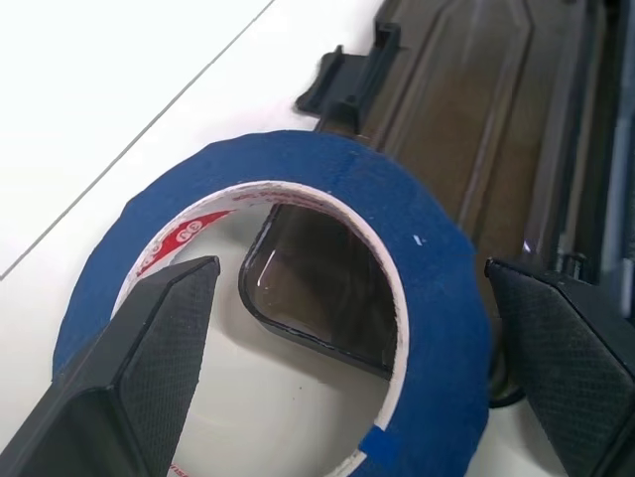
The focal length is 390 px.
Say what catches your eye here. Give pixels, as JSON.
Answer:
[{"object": "blue tape ring", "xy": [417, 288]}]

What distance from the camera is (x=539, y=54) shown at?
0.150 m

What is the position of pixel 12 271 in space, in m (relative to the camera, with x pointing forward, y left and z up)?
(0.141, 0.112, -0.012)

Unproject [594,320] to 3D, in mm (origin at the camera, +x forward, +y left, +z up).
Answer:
(66, -47, -14)

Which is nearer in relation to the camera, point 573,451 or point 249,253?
point 573,451

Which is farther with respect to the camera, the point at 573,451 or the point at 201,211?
the point at 201,211

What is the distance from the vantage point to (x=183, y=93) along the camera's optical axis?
0.593 feet

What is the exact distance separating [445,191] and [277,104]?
0.084 metres

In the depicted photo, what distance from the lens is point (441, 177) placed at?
0.130 metres

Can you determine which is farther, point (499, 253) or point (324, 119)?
point (324, 119)

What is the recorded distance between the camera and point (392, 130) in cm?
14.2

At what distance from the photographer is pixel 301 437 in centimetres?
10.6

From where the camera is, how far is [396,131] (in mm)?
141

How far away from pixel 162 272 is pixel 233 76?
0.417 ft

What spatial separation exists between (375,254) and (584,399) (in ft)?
0.171

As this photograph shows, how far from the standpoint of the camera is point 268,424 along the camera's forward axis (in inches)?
4.28

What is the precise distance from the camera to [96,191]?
15.5 cm

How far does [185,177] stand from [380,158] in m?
0.061
